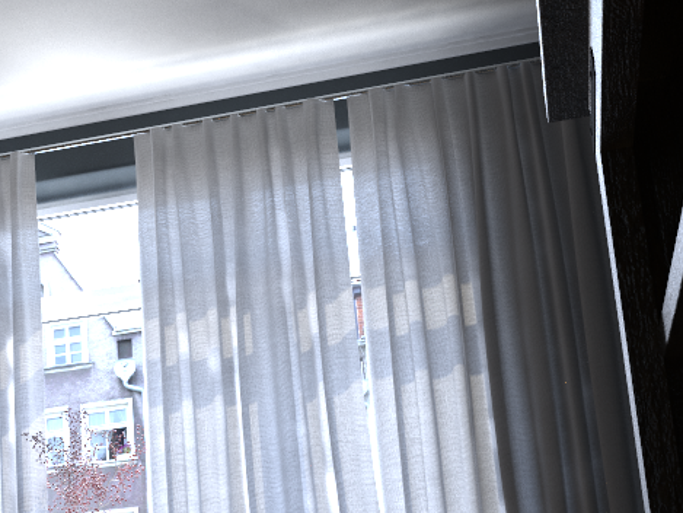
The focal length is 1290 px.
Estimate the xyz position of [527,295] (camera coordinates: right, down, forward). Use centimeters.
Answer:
(68, 14, 480)

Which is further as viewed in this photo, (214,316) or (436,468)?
(214,316)

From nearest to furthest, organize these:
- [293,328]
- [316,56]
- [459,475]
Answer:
1. [459,475]
2. [293,328]
3. [316,56]

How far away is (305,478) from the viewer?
4767mm

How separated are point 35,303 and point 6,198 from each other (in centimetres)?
49

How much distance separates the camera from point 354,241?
545 centimetres

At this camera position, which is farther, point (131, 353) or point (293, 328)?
point (131, 353)

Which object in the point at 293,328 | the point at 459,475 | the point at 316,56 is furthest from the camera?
the point at 316,56

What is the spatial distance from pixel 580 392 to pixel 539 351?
21 cm

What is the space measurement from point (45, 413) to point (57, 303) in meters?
0.49

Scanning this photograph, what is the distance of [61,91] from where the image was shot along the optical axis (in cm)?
542

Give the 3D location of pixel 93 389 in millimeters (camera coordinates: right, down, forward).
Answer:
(-1063, 569, 5471)

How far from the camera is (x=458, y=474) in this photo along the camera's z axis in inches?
184

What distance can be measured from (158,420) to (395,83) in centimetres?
161

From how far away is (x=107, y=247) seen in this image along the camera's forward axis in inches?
223

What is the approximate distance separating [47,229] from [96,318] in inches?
19.5

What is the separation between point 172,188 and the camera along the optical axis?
5.25 m

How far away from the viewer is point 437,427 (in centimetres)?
472

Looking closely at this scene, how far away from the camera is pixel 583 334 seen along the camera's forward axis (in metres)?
4.78

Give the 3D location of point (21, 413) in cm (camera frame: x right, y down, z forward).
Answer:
(-128, 62, 504)

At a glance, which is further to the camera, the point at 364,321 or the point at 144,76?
the point at 144,76

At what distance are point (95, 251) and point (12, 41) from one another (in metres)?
1.06

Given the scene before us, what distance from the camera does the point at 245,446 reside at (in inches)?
190
